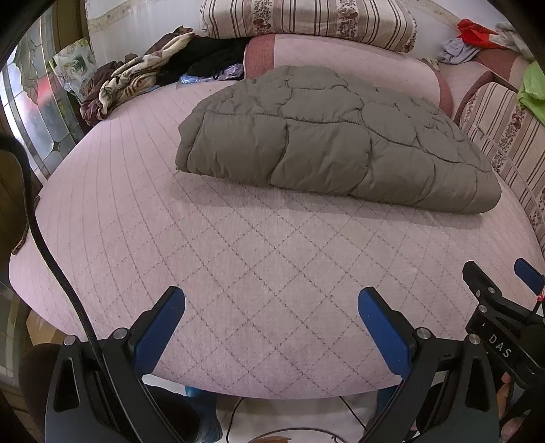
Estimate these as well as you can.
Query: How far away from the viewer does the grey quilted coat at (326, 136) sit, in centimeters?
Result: 20 cm
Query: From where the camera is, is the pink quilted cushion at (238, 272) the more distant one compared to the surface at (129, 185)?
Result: no
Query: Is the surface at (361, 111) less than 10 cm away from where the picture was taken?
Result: no
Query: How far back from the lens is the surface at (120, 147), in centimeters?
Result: 35 cm
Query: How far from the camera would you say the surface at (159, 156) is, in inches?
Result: 12 in
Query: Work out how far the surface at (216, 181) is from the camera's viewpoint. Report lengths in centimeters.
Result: 28 cm
